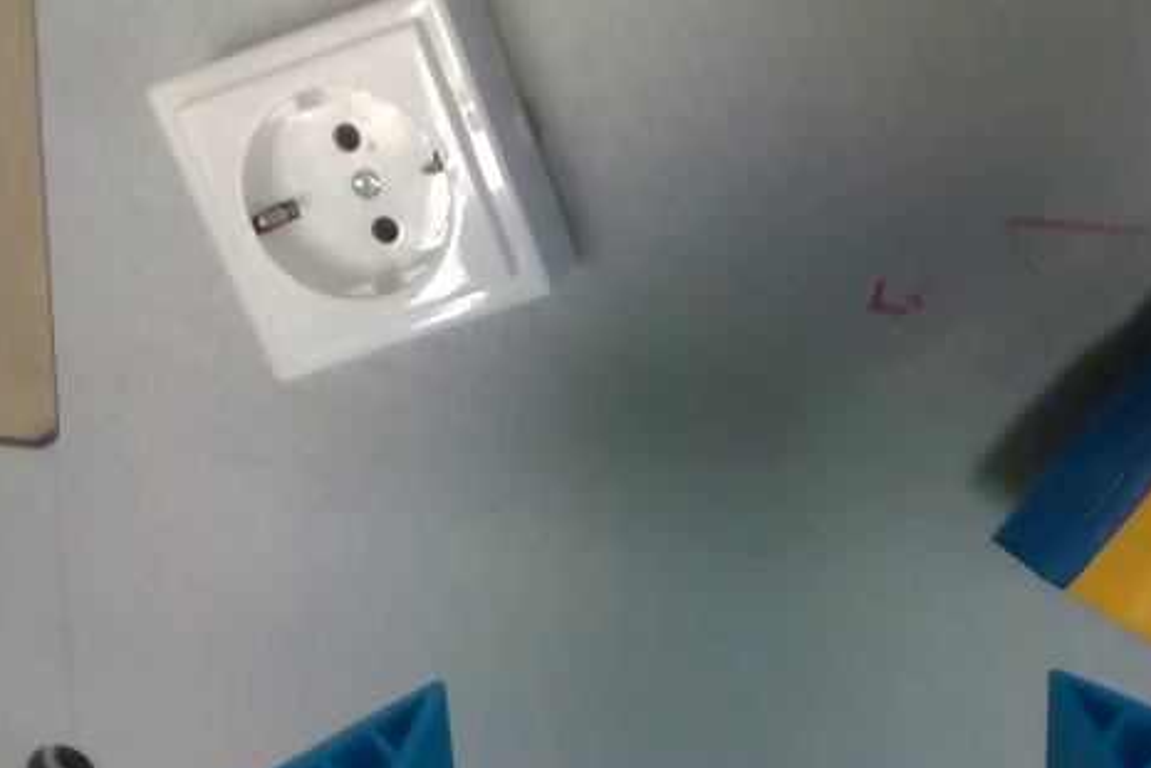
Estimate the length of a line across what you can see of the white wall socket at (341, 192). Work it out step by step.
Physical span ≈ 8.4 cm
Edges: (214, 240), (528, 123)
Span in pixels = √((528 - 214)² + (240 - 123)²) = 335 px
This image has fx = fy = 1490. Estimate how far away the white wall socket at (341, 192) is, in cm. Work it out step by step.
Depth = focal length · physical span / span in pixels = 1490 · 8.4 / 335 = 37.4 cm
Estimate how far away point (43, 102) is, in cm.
39.8
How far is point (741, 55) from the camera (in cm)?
39.7
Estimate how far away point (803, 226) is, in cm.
41.7
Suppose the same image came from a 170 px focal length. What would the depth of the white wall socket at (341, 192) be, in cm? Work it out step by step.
Depth = focal length · physical span / span in pixels = 170 · 8.4 / 335 = 4.3 cm
